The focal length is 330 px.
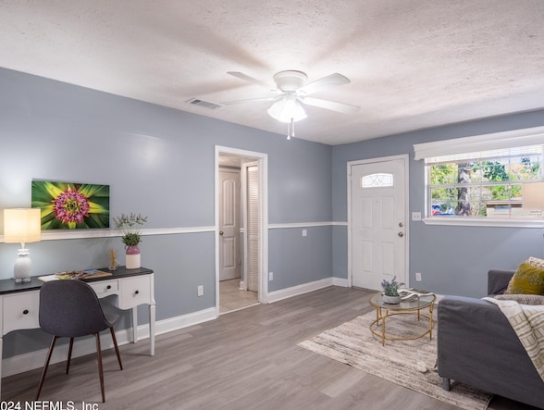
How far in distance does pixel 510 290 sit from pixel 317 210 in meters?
3.08

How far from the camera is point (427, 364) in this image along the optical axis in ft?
8.95

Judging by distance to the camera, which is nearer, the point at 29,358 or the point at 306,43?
the point at 306,43

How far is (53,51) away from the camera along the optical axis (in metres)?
2.43

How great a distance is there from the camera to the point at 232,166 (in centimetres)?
634

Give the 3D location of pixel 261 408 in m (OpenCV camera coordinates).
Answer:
(-0.07, 1.37, 2.23)

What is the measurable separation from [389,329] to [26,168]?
3.78 metres

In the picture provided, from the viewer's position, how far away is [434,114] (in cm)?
397

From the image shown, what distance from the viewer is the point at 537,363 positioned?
6.17 ft

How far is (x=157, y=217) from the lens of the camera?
142 inches

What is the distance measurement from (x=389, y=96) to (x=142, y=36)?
2353mm

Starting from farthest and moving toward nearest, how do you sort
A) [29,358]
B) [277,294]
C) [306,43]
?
1. [277,294]
2. [29,358]
3. [306,43]

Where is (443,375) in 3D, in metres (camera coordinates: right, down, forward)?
(1.23, 1.22, 2.35)

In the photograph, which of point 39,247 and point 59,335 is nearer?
point 59,335

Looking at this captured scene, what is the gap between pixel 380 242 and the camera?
5191 millimetres

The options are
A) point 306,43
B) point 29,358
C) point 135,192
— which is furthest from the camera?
point 135,192

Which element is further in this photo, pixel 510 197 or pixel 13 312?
pixel 510 197

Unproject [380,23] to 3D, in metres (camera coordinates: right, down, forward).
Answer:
(0.68, -1.13, 2.03)

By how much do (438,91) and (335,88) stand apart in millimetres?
1035

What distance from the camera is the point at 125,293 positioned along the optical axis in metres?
2.90

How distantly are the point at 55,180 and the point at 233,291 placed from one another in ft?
10.5

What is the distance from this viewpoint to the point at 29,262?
2644 millimetres

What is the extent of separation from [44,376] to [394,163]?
188 inches
